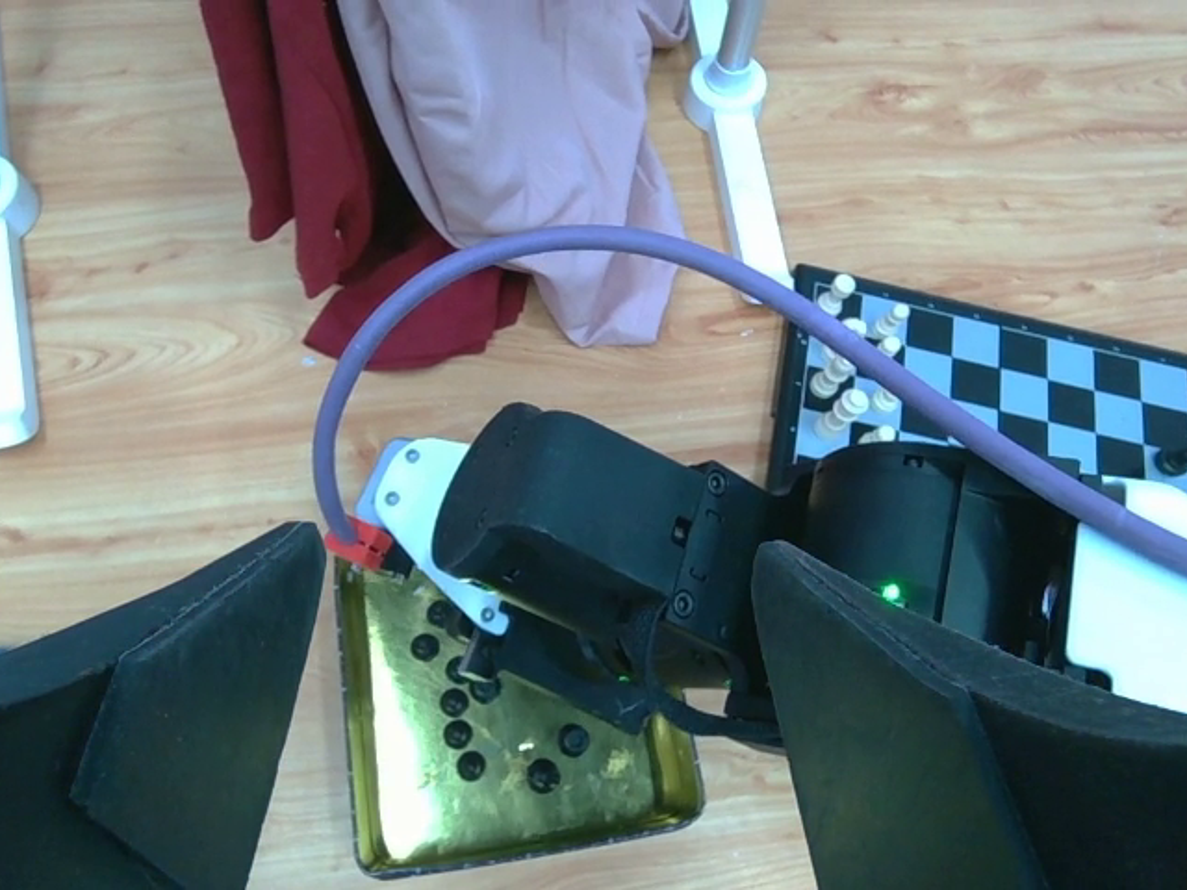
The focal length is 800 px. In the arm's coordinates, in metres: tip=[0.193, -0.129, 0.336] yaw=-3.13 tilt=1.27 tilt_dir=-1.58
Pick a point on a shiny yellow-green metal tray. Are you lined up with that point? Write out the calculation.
Shiny yellow-green metal tray: at (440, 820)
Where the gripper would land if lowered straight down: (500, 710)
Offset right in the image ≈ -0.030 m
Offset up in the image ≈ -0.057 m
Image right, in the arm's axes = (cos(yaw), sin(yaw)) = (cos(-3.13), sin(-3.13)) = (-1.000, -0.012)
Image up, in the arm's axes = (-sin(yaw), cos(yaw)) = (0.012, -1.000)
Move = offset right · image right + offset up · image up = -0.030 · (-1.000, -0.012) + (-0.057) · (0.012, -1.000) = (0.029, 0.057) m
New position = tip + move = (0.193, -0.129) + (0.029, 0.057) = (0.222, -0.072) m
Length of the move = √(0.029² + 0.057²) = 0.064 m
Lined up (within 0.02 m)? 0.064 ≥ 0.02, so no
